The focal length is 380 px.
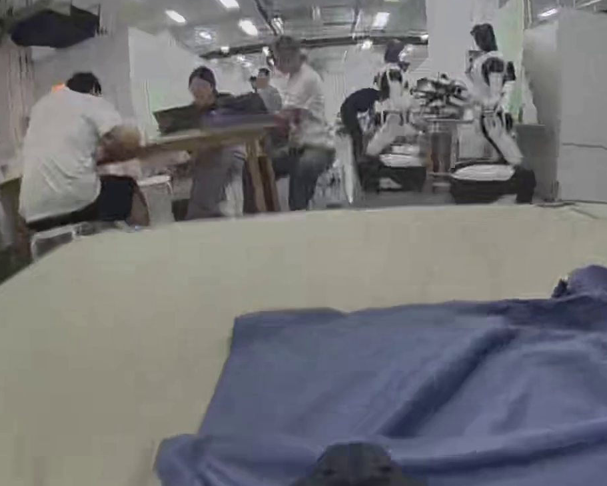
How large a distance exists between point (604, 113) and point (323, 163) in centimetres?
244.9

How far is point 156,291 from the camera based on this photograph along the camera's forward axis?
62.9cm

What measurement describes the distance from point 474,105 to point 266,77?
158.9 centimetres

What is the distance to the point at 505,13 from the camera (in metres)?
3.098

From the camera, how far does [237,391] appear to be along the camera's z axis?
352 mm

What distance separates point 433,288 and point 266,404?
1.033ft

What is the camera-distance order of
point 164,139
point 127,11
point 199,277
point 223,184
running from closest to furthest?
point 199,277 < point 164,139 < point 223,184 < point 127,11

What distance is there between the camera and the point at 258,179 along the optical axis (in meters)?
1.881

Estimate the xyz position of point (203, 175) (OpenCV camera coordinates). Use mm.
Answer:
(-647, -439, 2396)

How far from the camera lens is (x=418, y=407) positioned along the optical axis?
11.51 inches

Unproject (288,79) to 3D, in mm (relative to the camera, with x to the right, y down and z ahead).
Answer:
(-111, -1003, 2204)

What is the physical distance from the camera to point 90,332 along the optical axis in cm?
50.7

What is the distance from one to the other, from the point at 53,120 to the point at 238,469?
71.07 inches

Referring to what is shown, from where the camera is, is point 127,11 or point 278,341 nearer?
point 278,341

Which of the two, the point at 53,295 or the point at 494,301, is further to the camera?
the point at 53,295

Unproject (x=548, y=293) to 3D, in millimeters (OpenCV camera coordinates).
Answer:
(358, 67, 475)

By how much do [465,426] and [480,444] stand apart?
26mm

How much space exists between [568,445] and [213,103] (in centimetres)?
213.8

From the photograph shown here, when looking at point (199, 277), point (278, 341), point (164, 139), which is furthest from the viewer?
point (164, 139)

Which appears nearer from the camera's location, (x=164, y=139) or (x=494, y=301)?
(x=494, y=301)

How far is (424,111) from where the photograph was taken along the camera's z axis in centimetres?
350.1

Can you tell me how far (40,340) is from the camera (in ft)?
1.632

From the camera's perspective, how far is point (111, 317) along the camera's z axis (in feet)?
1.808
